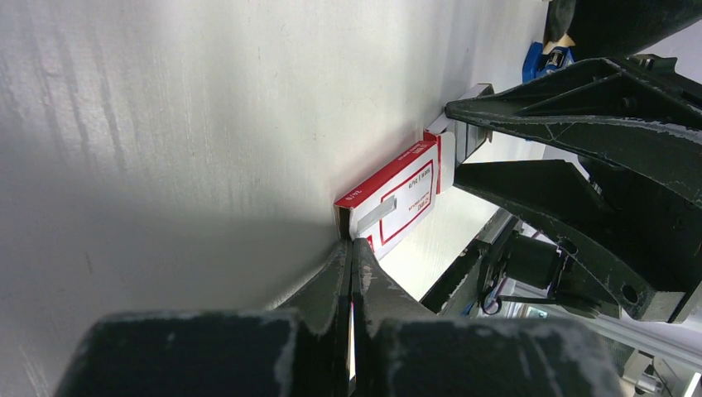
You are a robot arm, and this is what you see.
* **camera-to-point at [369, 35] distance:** 12.8 cm.
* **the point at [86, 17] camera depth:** 6.1 cm.
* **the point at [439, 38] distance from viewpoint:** 17.4 cm.
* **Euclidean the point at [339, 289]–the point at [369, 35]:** 9.0 cm.
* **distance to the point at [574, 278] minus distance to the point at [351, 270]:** 31.5 cm.
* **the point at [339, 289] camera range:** 9.1 cm.
